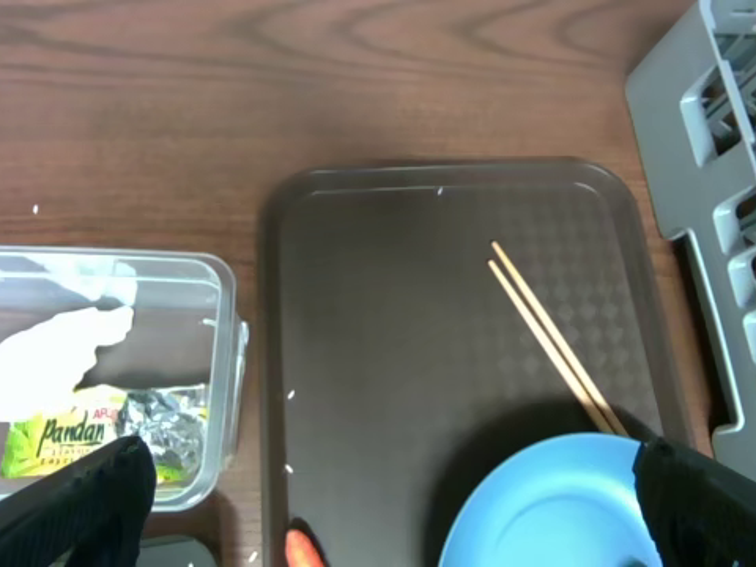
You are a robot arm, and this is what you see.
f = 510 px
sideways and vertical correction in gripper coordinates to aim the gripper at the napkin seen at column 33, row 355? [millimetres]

Go 235 mm left and 113 mm down.

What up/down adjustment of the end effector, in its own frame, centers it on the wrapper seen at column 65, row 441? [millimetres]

Move 163 mm down.

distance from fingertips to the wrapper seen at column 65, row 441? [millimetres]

Close to 323 mm.

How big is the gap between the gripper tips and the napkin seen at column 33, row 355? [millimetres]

Close to 330 mm.

